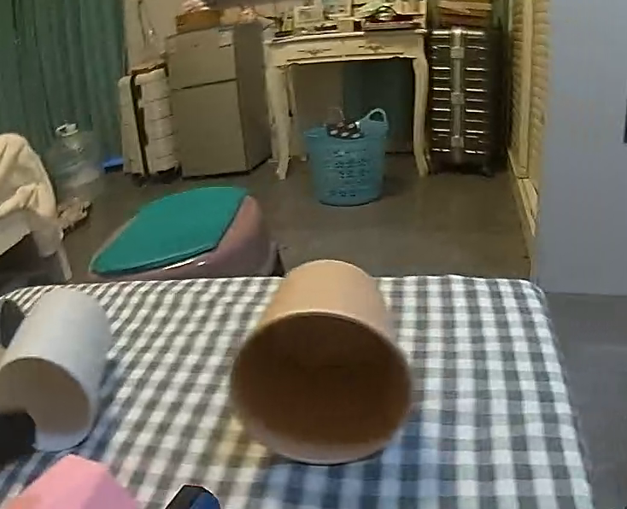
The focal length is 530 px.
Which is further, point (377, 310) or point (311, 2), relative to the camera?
point (311, 2)

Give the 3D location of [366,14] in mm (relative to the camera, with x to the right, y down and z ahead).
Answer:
(205, -1175, 2380)

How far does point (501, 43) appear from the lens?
228.3 centimetres

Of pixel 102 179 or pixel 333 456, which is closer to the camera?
pixel 333 456

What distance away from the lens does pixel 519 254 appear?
1.614 metres

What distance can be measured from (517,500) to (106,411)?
0.856 ft

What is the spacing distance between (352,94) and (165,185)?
1.133 metres

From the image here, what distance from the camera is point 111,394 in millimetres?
340

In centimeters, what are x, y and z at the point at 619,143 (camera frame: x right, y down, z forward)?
(74.3, -30.8, 114.3)

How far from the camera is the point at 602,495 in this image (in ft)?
2.431

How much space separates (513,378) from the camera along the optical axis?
293mm

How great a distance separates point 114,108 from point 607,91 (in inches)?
121.95

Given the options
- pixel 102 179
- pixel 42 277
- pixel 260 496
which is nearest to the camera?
pixel 260 496

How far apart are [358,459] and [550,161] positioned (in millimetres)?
1169

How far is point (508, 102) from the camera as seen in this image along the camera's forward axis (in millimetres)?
2307

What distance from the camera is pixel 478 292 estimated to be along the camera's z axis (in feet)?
1.288

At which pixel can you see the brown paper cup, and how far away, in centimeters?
(326, 376), 30.8 centimeters

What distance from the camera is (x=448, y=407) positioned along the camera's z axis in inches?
10.98
